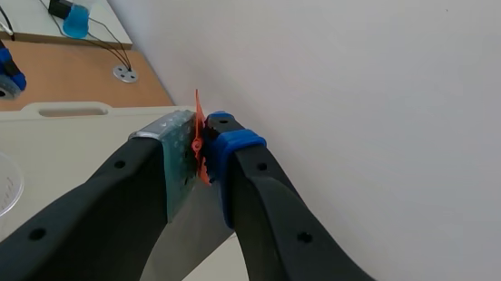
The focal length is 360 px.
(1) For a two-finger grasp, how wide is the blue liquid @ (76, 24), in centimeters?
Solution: Approx. 6.2 centimeters.
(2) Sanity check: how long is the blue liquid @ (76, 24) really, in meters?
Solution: Approx. 0.092 meters.
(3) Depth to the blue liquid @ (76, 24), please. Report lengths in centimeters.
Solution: Approx. 100.8 centimeters.
